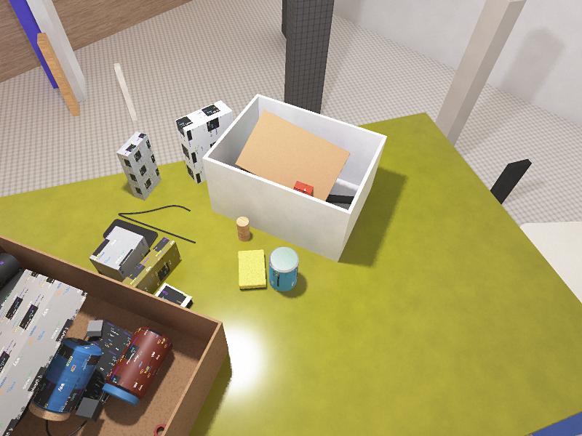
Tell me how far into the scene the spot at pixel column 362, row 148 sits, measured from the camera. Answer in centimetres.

Roughly 115.8 cm.

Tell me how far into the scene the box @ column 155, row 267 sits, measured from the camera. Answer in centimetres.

Roughly 98.1 cm.

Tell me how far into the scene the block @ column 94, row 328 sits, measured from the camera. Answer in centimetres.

Roughly 92.3 cm.

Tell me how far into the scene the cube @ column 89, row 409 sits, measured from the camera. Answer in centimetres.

Roughly 79.0 cm.

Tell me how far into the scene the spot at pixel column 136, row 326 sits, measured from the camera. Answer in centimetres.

Roughly 97.3 cm.

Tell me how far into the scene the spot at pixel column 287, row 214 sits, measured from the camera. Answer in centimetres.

Roughly 104.3 cm.

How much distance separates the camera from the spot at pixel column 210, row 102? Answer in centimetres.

Roughly 281.1 cm.

